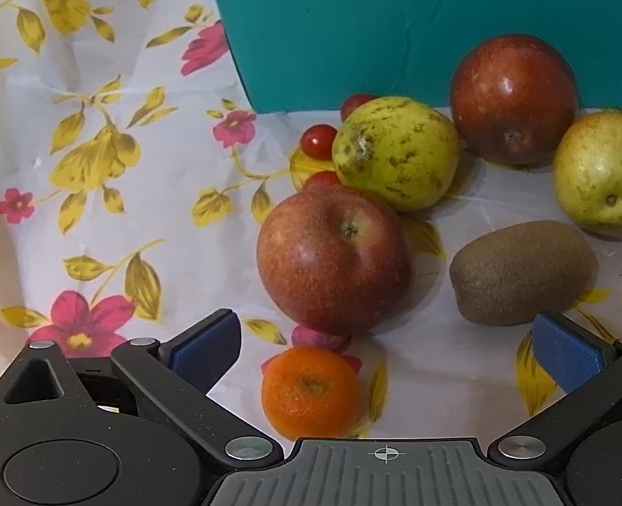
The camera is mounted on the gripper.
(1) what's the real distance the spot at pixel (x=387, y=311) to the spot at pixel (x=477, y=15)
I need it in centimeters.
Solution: roughly 16.3cm
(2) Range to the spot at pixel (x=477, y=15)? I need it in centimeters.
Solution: I'd estimate 21.3cm.
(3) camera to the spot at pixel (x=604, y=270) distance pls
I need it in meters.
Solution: Depth: 0.202m.
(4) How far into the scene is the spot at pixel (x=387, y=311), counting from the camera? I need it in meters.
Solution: I'd say 0.193m.
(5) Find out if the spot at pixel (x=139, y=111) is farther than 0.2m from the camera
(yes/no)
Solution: Yes.
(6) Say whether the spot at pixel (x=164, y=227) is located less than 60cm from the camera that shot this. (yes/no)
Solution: Yes.
